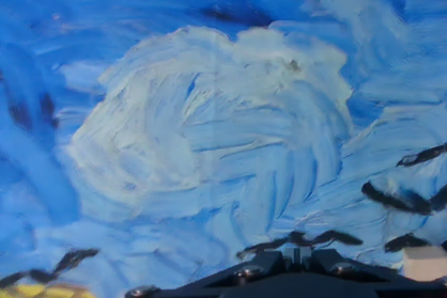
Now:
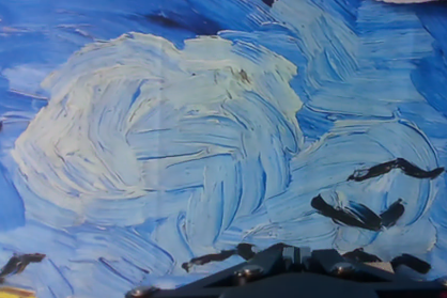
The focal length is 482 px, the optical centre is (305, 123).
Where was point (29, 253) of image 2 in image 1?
[84, 248]
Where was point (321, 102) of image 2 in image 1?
[370, 89]
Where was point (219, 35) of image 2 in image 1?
[271, 27]
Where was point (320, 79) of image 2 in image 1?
[369, 67]
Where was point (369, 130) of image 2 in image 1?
[418, 116]
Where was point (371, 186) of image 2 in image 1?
[420, 171]
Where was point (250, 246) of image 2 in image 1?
[301, 234]
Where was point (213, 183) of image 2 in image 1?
[265, 172]
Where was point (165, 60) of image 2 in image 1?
[219, 53]
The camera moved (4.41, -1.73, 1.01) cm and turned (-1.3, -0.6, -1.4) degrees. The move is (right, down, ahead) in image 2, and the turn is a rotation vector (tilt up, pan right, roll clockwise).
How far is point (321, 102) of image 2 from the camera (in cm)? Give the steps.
In image 1: (370, 89)
Lens distortion: small
Corrected for the turn = (370, 89) rotated by (1.3, 0.6, 1.4) degrees = (376, 80)
Parallax in x = 376 − 321 = 55 px
Pixels from centre = 376 − 305 = 71 px
Depth = (focal length × move right − pixels from centre × move ahead) ÷ parallax = (482 × 4.41 − 71 × 1.01) ÷ 55 = (2125.62 − 71.71) ÷ 55 = 2053.91 ÷ 55 = 37.3 cm
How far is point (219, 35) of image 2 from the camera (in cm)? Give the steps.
In image 1: (271, 27)
Lens distortion: small
Corrected for the turn = (271, 27) rotated by (1.3, 0.6, 1.4) degrees = (278, 15)
Parallax in x = 278 − 219 = 59 px
Pixels from centre = 278 − 305 = -27 px
Depth = (focal length × move right − pixels from centre × move ahead) ÷ parallax = (482 × 4.41 − (-27) × 1.01) ÷ 59 = (2125.62 − (-27.27)) ÷ 59 = 2152.89 ÷ 59 = 36.5 cm
